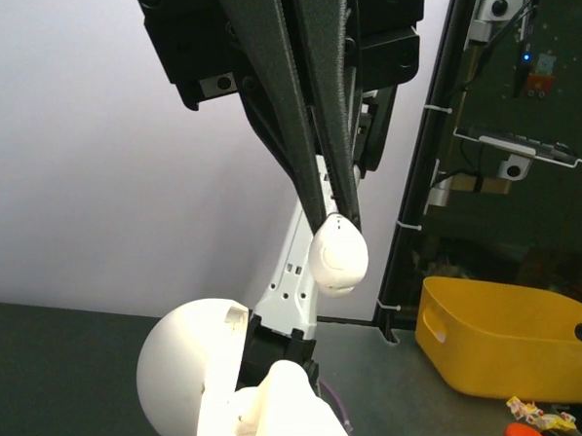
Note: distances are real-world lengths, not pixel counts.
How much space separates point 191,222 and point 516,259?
2.790 metres

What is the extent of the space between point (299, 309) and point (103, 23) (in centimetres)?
51.3

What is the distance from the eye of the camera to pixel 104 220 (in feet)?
2.263

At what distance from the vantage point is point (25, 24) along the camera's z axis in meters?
0.604

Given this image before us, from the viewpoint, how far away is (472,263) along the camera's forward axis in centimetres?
289.7

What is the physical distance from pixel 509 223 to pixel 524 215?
110 millimetres

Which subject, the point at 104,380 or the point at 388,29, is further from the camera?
the point at 104,380

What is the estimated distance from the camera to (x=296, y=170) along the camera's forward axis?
123mm

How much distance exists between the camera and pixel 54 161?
0.655 meters

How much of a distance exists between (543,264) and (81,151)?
3106 mm

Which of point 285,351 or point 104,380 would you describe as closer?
point 285,351

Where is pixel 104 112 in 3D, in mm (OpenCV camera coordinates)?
(-291, -165, 649)

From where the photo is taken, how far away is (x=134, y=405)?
1.665 ft

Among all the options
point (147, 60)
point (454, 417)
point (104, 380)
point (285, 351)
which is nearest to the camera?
point (285, 351)

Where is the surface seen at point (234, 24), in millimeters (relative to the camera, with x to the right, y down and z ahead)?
(-16, -55, 121)

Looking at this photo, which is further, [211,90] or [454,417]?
[454,417]

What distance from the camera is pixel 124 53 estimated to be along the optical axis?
2.074 feet

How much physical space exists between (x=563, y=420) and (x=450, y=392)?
150 mm

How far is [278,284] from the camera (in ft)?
1.448

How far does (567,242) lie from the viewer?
9.574 ft

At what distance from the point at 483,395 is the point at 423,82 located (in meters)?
0.504

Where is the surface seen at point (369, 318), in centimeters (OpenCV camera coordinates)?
(15.2, 19.6, 82.7)

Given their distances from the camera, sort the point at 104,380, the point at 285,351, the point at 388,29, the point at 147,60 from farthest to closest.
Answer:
the point at 147,60 → the point at 104,380 → the point at 285,351 → the point at 388,29
